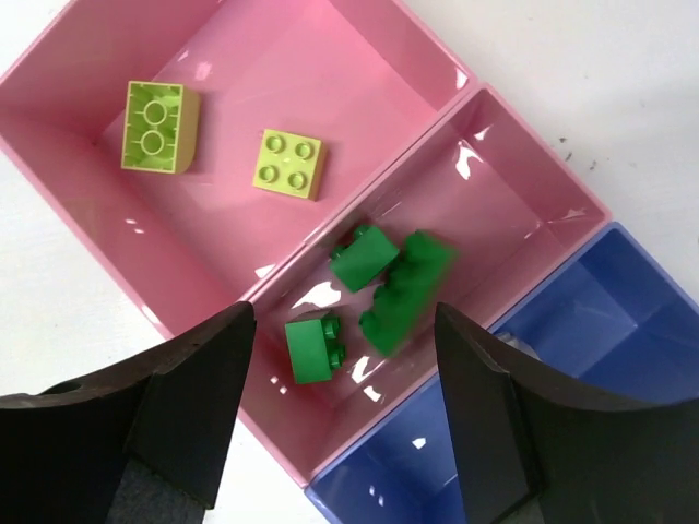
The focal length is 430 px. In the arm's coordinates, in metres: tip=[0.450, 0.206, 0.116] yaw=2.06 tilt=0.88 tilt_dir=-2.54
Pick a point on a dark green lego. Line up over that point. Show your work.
Dark green lego: at (357, 262)
Spot straight below the gripper: (371, 293)
Offset right in the image: about -0.003 m
Offset up in the image: about 0.018 m
Image right, in the arm's axes = (cos(yaw), sin(yaw)) = (cos(2.06), sin(2.06)) = (-0.470, 0.883)
Image up, in the arm's axes = (-sin(yaw), cos(yaw)) = (-0.883, -0.470)
Move = offset right * image right + offset up * image up = -0.003 * (-0.470, 0.883) + 0.018 * (-0.883, -0.470) = (-0.014, -0.011) m
Target = tip + move = (0.450, 0.206) + (-0.014, -0.011) = (0.436, 0.195) m
Length of the move = sqrt((-0.014)^2 + (-0.011)^2) = 0.018 m
Lined up already (within 0.02 m)? 0.018 < 0.02, so yes
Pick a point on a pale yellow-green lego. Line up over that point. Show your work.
Pale yellow-green lego: at (161, 120)
Spot straight below the gripper: (371, 293)
Offset right in the image: about -0.110 m
Offset up in the image: about 0.094 m
Image right, in the arm's axes = (cos(yaw), sin(yaw)) = (cos(2.06), sin(2.06)) = (-0.470, 0.883)
Image up, in the arm's axes = (-sin(yaw), cos(yaw)) = (-0.883, -0.470)
Move = offset right * image right + offset up * image up = -0.110 * (-0.470, 0.883) + 0.094 * (-0.883, -0.470) = (-0.031, -0.141) m
Target = tip + move = (0.450, 0.206) + (-0.031, -0.141) = (0.419, 0.065) m
Length of the move = sqrt((-0.031)^2 + (-0.141)^2) = 0.144 m
Lined up already (within 0.02 m)? 0.144 >= 0.02, so no
